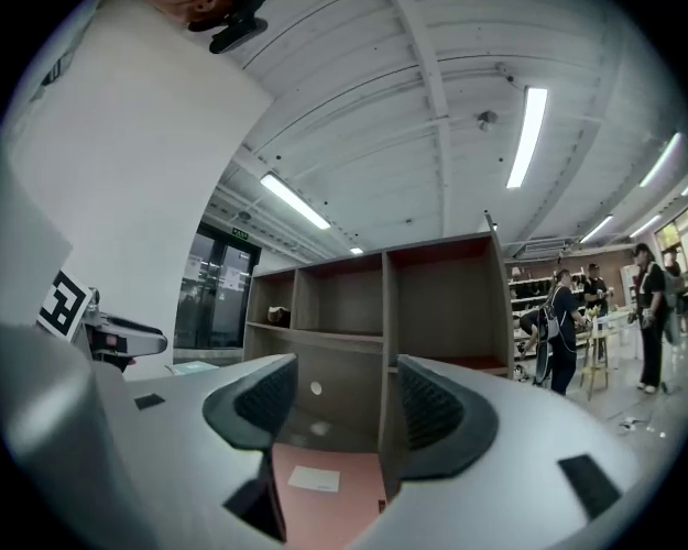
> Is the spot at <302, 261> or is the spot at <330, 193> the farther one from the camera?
spot at <302, 261>
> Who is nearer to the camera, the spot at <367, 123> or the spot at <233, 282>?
spot at <367, 123>
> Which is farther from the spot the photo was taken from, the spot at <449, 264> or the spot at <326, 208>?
spot at <326, 208>
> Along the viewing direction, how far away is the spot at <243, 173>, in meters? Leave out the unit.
1.96
